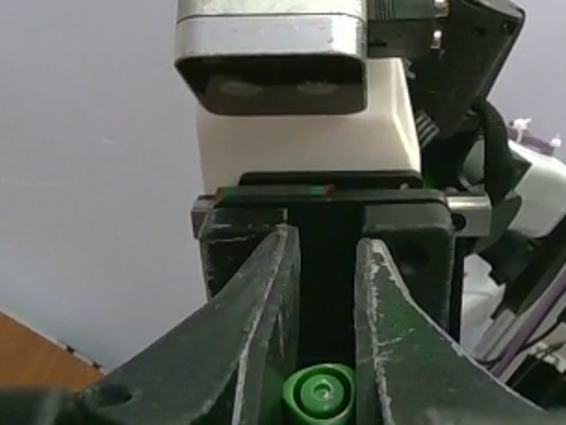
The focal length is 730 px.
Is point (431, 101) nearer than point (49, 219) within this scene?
Yes

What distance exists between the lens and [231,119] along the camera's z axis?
7.37 inches

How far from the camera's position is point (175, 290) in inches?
30.06

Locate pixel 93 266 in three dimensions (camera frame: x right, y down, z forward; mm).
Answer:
(-186, 51, 753)

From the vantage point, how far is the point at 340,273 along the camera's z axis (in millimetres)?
189

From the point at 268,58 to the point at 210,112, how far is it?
3.7 cm

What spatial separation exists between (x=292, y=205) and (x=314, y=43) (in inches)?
1.92

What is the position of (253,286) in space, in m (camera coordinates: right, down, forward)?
(-0.004, 0.011, 0.116)

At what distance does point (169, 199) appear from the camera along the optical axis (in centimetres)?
73.6

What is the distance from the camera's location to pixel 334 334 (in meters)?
0.196

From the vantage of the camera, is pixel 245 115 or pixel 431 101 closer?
pixel 245 115

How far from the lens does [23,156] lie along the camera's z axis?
0.720 meters

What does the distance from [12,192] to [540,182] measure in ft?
1.654

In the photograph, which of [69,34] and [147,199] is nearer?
[69,34]

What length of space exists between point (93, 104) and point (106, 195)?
3.55 inches

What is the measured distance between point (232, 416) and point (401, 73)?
0.127 m

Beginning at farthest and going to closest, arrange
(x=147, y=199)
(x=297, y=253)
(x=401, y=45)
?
(x=147, y=199) → (x=401, y=45) → (x=297, y=253)

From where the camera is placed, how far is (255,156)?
193mm

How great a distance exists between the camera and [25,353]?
0.664 m

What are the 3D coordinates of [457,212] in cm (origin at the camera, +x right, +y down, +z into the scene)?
(4.8, 0.0, 19.5)

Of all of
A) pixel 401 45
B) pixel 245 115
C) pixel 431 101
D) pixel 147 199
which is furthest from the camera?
pixel 147 199

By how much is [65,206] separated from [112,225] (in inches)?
1.86

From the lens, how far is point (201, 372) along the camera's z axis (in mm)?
86
